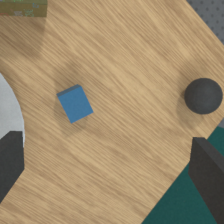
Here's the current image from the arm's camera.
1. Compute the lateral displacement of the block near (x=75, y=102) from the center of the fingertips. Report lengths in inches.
Looks like 1.7 in left.
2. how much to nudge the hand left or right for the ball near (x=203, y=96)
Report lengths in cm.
Roughly 13.0 cm right for the ball near (x=203, y=96).
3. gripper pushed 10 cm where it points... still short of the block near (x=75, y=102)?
Yes
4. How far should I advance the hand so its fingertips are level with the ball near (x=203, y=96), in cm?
Approx. 20.3 cm.
